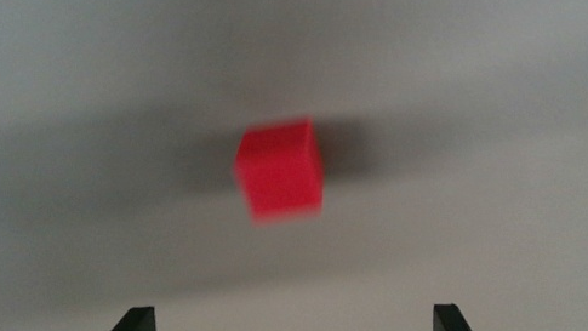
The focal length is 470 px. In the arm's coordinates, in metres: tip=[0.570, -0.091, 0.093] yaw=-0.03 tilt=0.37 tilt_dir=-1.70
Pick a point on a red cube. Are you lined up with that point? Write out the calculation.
Red cube: at (279, 169)
Spot straight below the gripper: (308, 198)
Gap right in the image ≈ -0.013 m
Gap up in the image ≈ 0.017 m
Image right, in the arm's axes = (cos(yaw), sin(yaw)) = (cos(-0.03), sin(-0.03)) = (1.000, -0.030)
Image up, in the arm's axes = (-sin(yaw), cos(yaw)) = (0.030, 1.000)
Move = gap right * image right + gap up * image up = -0.013 * (1.000, -0.030) + 0.017 * (0.030, 1.000) = (-0.012, 0.017) m
Goal = tip + move = (0.570, -0.091) + (-0.012, 0.017) = (0.558, -0.074) m
Length of the move = sqrt((-0.012)^2 + 0.017^2) = 0.021 m
Lined up (within 0.02 m)? 0.021 >= 0.02, so no
